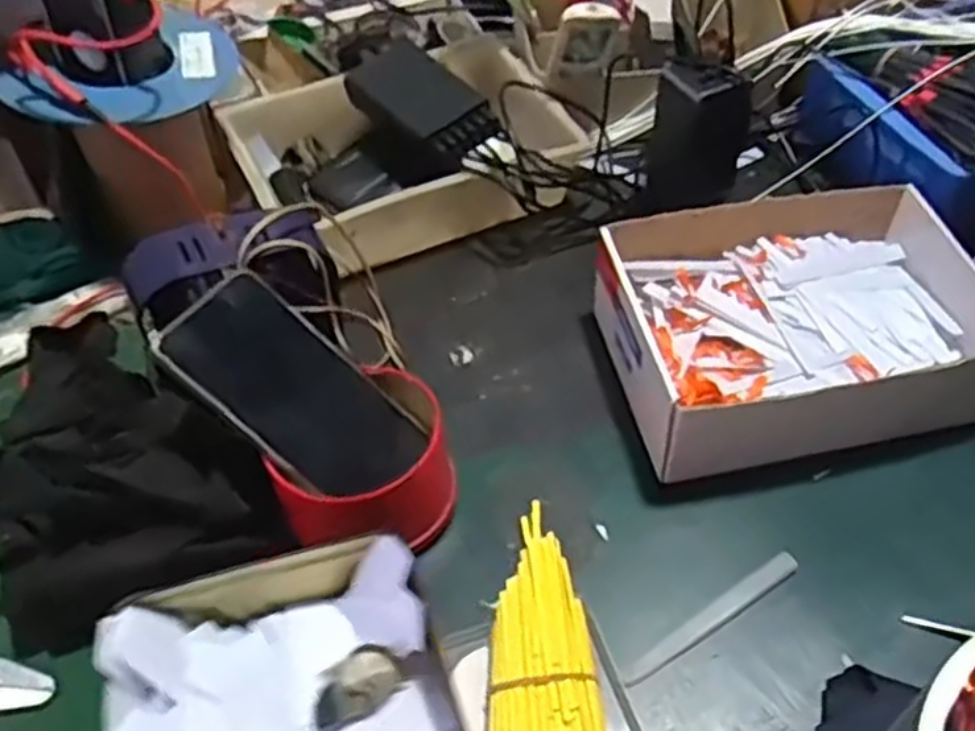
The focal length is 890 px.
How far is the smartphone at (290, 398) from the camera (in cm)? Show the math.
Edge pixels: (192, 305), (392, 482)
True span across the view: about 15.2 cm
Span in pixels = sqrt((392 - 192)^2 + (482 - 305)^2) = 267 px
Distance = focal length * true span / span in pixels = 890 * 15.2 / 267 = 50.7 cm
